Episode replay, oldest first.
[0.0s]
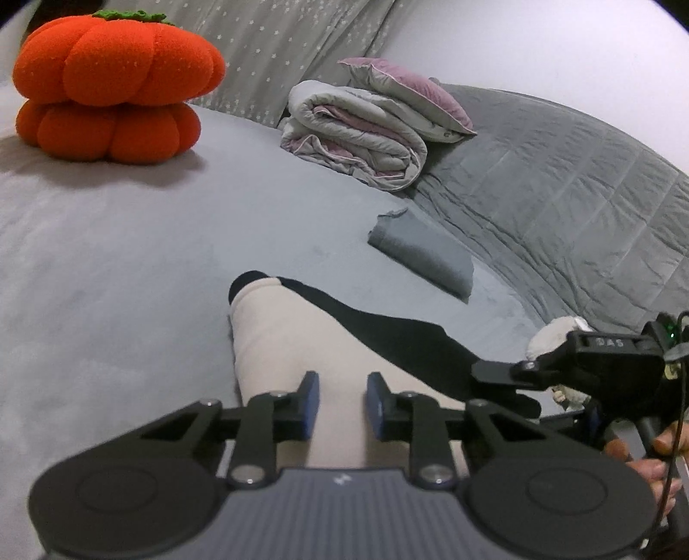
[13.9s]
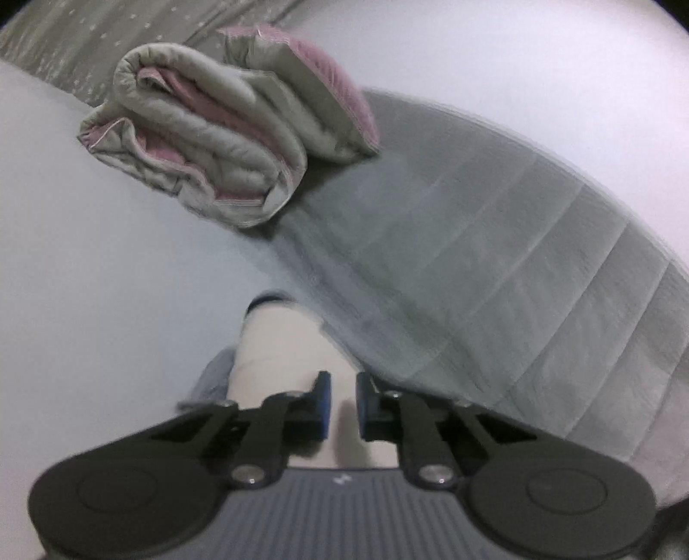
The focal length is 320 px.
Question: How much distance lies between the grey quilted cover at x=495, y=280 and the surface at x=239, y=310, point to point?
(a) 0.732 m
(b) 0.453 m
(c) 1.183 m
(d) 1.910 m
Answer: (b)

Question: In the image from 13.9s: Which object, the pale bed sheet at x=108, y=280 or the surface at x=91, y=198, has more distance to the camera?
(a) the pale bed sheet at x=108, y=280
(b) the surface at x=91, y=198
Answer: (b)

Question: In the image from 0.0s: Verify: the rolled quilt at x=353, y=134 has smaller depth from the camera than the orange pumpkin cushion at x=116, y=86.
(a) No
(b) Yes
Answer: (a)

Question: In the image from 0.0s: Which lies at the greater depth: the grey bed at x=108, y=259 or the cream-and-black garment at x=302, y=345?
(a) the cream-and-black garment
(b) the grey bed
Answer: (b)

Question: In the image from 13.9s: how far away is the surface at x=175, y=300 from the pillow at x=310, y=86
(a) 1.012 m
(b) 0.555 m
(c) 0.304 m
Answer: (b)

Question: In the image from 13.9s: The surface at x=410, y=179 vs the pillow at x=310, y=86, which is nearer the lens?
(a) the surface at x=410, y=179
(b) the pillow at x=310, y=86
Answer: (b)

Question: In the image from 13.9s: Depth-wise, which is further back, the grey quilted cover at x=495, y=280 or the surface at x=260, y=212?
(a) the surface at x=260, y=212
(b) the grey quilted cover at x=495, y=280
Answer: (a)

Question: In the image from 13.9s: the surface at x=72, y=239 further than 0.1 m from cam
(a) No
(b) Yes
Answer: (b)

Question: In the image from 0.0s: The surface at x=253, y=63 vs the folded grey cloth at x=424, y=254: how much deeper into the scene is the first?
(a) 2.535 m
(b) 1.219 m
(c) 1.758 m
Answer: (b)

